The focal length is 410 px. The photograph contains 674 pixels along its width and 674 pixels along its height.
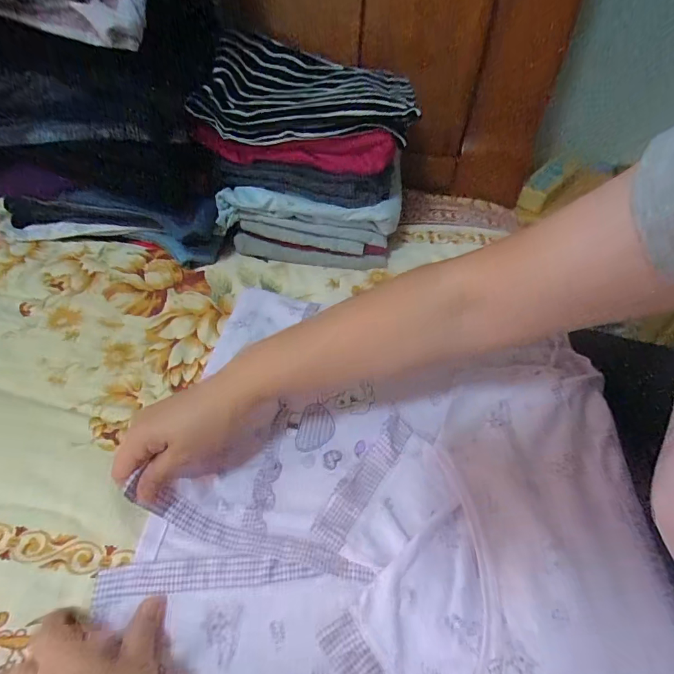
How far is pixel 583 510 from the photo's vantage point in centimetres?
35.6

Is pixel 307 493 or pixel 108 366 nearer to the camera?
pixel 307 493

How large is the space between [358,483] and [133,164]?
46.2 cm

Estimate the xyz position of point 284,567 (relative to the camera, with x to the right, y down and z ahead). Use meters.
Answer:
(-0.041, 0.181, 0.324)

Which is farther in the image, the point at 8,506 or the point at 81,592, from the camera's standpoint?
the point at 8,506

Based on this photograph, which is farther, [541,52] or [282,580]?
[541,52]

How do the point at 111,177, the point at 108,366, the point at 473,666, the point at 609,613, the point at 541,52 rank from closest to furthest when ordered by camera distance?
the point at 473,666, the point at 609,613, the point at 108,366, the point at 111,177, the point at 541,52

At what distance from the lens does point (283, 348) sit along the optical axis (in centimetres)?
33.3

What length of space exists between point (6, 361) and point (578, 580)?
1.918 feet

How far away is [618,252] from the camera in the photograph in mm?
262

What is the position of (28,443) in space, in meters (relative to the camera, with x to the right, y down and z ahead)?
(-0.297, 0.102, 0.395)

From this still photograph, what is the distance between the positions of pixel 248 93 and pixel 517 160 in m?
0.57

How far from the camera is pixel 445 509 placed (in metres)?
0.35

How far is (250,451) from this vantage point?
397 mm

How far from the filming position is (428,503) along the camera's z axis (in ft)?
1.17

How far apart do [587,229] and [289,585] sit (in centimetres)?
33.4

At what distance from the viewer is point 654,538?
34.4 cm

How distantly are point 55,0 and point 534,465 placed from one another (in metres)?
0.61

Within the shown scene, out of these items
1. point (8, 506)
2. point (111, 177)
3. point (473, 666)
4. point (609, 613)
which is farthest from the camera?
point (111, 177)

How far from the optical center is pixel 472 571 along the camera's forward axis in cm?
32.0

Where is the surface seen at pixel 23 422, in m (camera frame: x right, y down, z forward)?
(-0.312, 0.085, 0.408)

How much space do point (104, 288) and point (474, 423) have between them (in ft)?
1.55

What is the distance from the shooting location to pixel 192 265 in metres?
0.57
